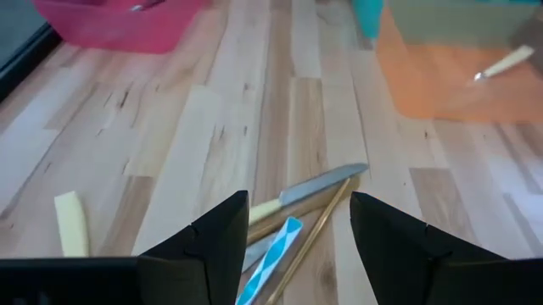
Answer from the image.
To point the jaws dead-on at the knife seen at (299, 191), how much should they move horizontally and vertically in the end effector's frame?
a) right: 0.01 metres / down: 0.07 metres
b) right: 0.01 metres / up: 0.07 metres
a
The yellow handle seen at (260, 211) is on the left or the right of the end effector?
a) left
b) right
a
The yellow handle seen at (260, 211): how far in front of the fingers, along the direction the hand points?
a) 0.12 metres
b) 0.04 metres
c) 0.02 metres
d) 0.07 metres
a
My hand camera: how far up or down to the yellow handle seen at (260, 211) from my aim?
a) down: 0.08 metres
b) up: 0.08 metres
a
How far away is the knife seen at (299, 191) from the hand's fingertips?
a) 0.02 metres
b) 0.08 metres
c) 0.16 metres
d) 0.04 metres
c
